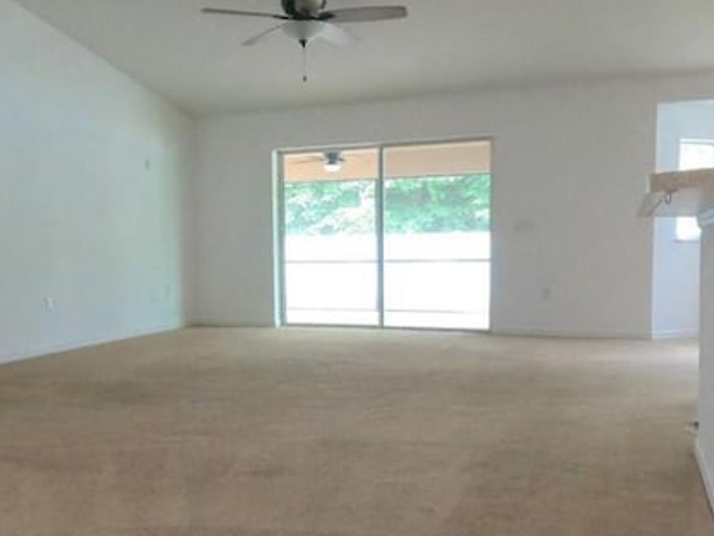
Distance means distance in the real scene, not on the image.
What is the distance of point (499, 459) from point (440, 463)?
0.21 metres

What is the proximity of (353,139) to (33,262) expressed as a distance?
3353 mm

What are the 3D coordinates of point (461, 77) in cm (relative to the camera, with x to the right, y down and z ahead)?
(84, -154, 535)

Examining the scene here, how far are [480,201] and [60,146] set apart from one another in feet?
12.6

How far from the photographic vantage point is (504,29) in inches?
103

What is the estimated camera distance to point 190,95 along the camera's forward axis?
618cm

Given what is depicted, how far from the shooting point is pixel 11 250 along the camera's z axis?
4441 millimetres

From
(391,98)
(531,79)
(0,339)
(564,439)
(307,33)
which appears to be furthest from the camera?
(391,98)

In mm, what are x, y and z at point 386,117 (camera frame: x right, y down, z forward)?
(280, -1507, 6547)

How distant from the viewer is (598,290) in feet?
19.8

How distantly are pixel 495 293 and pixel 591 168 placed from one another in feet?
4.65

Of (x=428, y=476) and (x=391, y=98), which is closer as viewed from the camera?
(x=428, y=476)

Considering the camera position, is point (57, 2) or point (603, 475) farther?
point (603, 475)

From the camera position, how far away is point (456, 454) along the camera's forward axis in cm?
234

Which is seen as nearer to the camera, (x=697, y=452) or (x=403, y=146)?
(x=697, y=452)

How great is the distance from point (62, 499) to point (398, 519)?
1.02 metres

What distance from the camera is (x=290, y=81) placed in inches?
232

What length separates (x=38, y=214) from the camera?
4.76m

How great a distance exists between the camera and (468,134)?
6318 millimetres

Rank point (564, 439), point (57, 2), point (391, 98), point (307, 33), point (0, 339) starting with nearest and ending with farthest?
point (57, 2) < point (564, 439) < point (307, 33) < point (0, 339) < point (391, 98)

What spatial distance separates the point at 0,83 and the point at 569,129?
467 centimetres

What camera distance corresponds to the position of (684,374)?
4066 millimetres

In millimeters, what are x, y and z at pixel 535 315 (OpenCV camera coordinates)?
(1681, 463, 6201)
